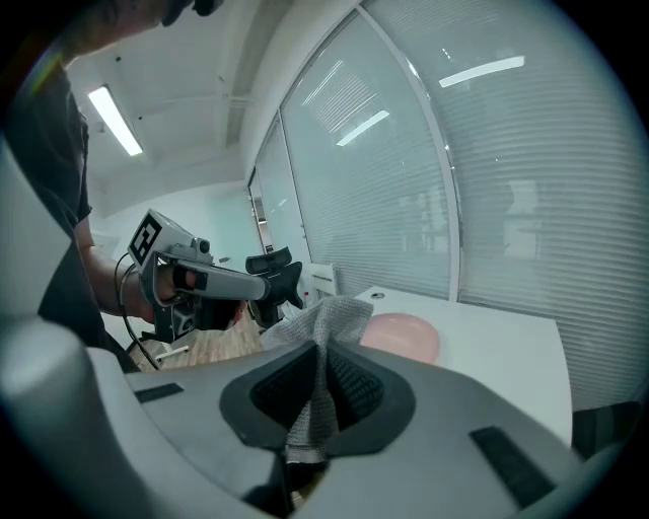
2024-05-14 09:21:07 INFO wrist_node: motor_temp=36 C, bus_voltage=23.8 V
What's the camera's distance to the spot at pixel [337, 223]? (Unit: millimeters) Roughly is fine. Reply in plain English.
917 mm from the camera.
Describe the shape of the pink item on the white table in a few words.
Rounded, like an oval
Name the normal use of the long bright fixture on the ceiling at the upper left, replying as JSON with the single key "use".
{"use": "lighting the room"}
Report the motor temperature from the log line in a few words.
36 C
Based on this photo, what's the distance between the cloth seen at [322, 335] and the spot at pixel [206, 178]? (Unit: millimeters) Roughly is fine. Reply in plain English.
I'd say 3248 mm.
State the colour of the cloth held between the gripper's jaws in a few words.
Grey
